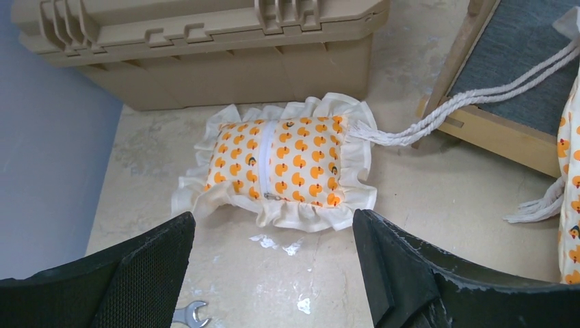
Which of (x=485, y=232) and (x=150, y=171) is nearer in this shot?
(x=485, y=232)

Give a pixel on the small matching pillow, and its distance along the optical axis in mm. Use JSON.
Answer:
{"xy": [280, 165], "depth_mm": 363}

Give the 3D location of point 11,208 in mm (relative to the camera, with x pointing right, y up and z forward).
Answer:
(-365, -54, 375)

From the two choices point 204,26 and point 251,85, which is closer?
point 204,26

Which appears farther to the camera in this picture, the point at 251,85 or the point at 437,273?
the point at 251,85

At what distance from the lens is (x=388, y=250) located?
10.0cm

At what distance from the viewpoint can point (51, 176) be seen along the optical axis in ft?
1.39

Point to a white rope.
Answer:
(438, 113)

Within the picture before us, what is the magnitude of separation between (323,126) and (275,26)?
0.14 metres

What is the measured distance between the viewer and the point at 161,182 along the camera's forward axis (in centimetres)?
46.5

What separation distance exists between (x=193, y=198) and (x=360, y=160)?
21.9 cm

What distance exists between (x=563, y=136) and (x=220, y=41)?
34.9 cm

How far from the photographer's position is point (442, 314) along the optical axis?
6.5 cm

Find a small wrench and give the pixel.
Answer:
(187, 315)

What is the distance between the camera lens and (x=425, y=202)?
1.214 ft

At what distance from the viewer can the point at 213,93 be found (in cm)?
45.2

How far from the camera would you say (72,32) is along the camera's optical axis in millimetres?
326

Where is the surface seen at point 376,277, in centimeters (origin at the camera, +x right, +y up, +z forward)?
(3.2, -4.3, 11.4)

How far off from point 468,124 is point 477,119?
0.59 inches

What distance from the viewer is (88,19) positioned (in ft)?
1.06
